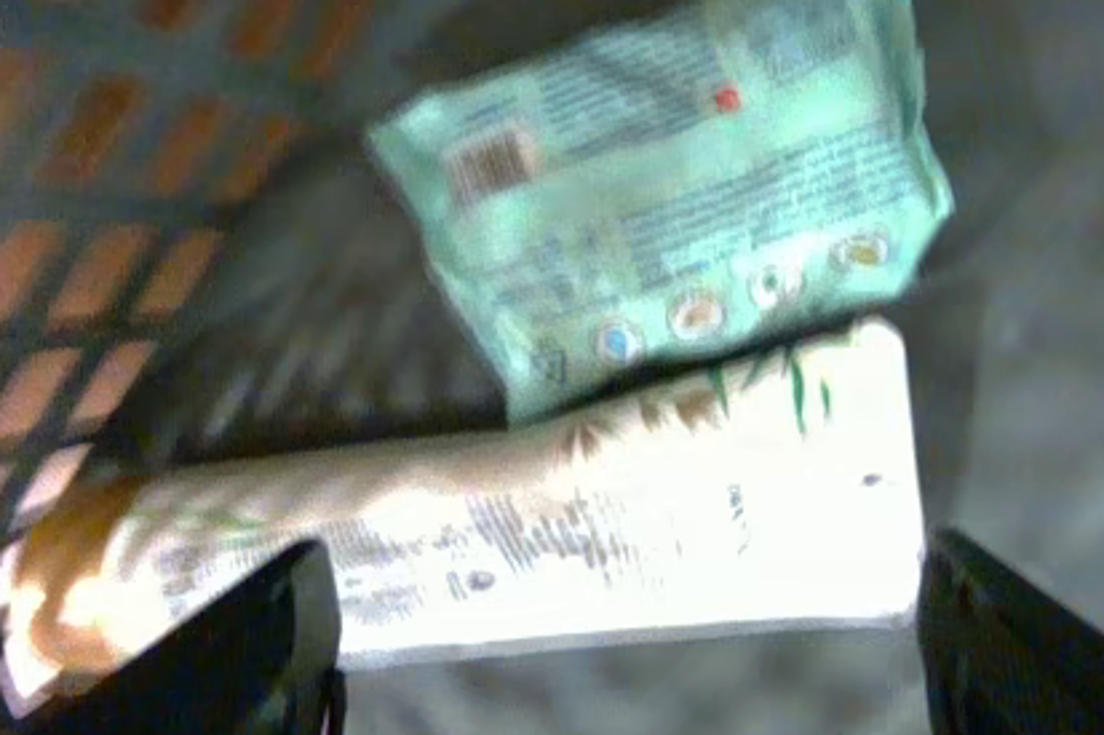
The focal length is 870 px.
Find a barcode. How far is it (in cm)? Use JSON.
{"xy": [490, 164], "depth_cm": 19.7}
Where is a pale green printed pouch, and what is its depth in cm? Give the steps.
Location: (674, 188)
Opposite edges: (445, 288), (922, 80)
Apparent size = √((922 − 445)² + (288 − 80)²) = 520 px
True size ≈ 11.9 cm
Depth = focal length × true size ÷ apparent size = 870 × 11.9 ÷ 520 = 19.9 cm
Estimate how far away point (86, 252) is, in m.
0.184
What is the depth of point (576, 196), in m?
0.190
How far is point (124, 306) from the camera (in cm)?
20.6
